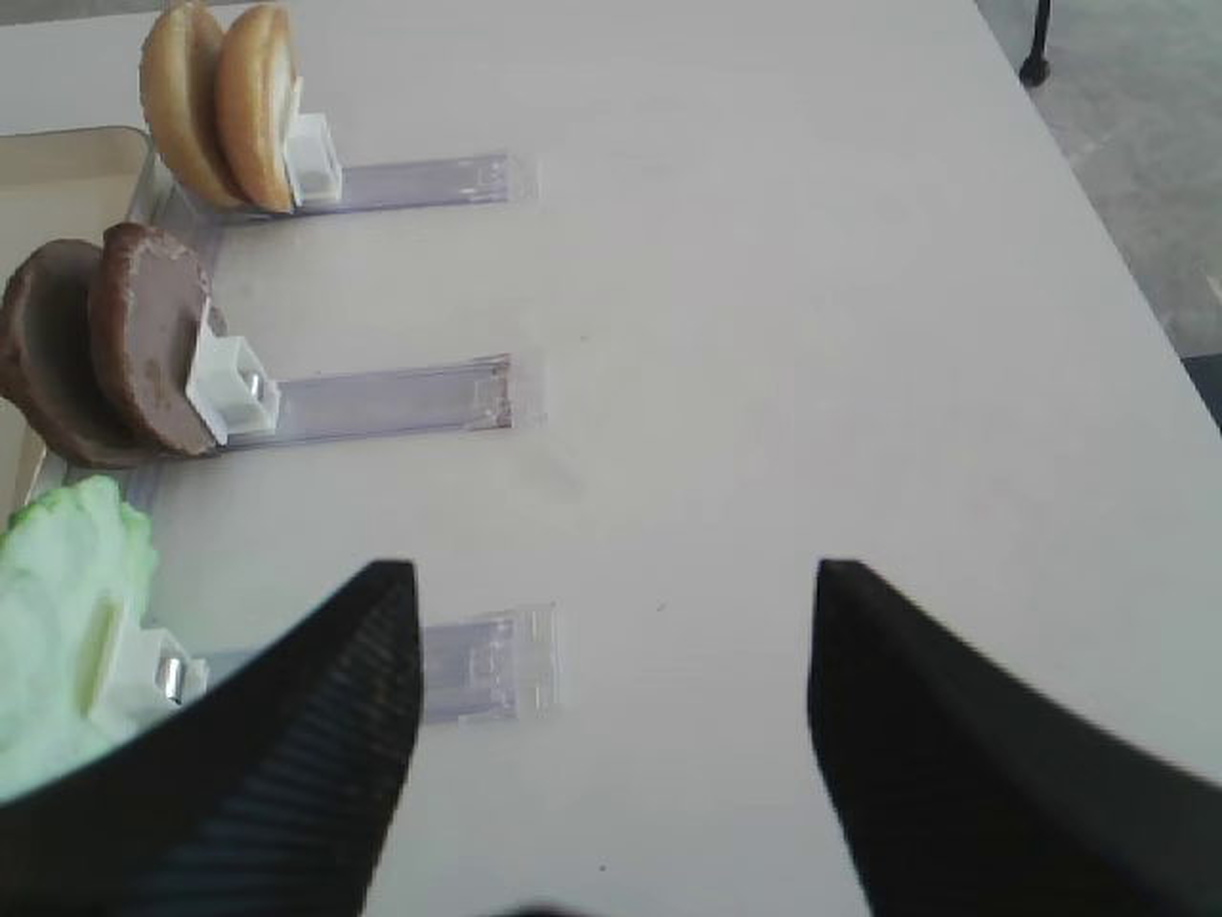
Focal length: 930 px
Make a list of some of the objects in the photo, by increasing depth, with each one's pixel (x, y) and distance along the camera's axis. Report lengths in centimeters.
1. green lettuce: [77, 554]; 28.0 cm
2. white plastic block: [144, 675]; 29.7 cm
3. clear plastic rail: [505, 665]; 33.6 cm
4. white plastic block: [230, 388]; 37.6 cm
5. clear plastic rail: [472, 396]; 41.1 cm
6. white plastic block: [314, 170]; 47.5 cm
7. clear plastic rail: [489, 178]; 50.0 cm
8. beige tray: [73, 184]; 51.0 cm

